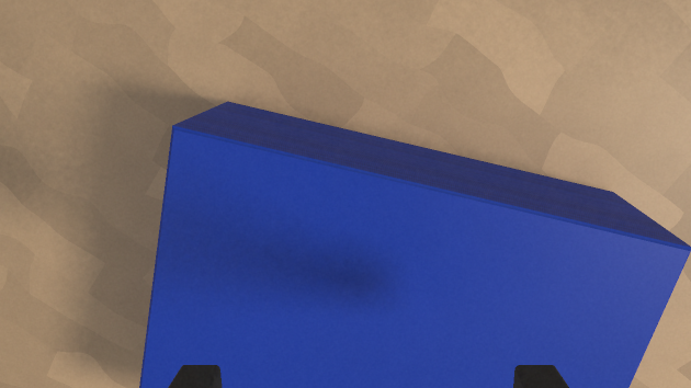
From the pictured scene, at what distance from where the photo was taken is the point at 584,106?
16.8 cm

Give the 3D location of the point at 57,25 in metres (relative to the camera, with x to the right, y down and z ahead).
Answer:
(-0.092, -0.054, 0.173)

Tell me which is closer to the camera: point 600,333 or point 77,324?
point 600,333

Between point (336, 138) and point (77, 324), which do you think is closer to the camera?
point (336, 138)

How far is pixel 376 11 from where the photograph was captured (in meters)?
0.16

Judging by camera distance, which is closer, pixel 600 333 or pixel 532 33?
pixel 600 333

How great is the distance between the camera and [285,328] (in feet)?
0.47

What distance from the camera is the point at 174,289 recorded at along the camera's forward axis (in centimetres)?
14.2

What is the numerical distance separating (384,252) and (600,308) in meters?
0.06

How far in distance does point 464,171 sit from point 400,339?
0.05 metres

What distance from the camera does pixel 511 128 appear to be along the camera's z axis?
0.17 m

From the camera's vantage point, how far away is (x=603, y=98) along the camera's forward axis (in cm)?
16.7

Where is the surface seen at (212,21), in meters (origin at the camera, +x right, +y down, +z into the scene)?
(-0.042, -0.054, 0.169)

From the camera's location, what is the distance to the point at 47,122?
7.17 inches

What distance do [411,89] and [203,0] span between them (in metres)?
0.07

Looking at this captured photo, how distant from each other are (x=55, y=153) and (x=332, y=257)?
0.11 meters

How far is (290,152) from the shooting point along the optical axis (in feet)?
0.42
